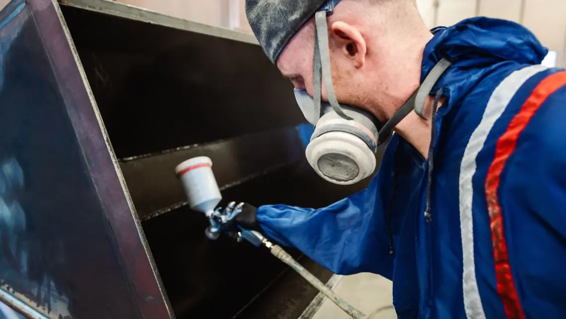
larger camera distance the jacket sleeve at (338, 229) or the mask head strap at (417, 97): the jacket sleeve
